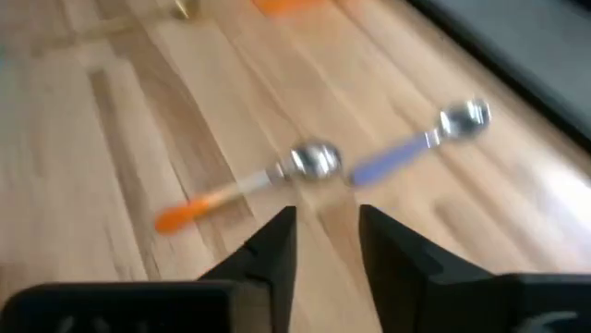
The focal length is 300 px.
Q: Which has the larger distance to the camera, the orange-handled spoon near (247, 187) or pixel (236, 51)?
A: pixel (236, 51)
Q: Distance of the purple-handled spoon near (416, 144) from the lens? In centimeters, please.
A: approximately 29.1 centimeters
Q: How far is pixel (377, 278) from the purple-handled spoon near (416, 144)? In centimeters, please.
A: approximately 23.1 centimeters
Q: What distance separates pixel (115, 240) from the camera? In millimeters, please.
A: approximately 228 millimeters
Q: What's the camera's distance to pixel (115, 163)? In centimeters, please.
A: approximately 26.2 centimeters
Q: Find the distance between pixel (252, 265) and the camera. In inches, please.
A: approximately 2.5 inches
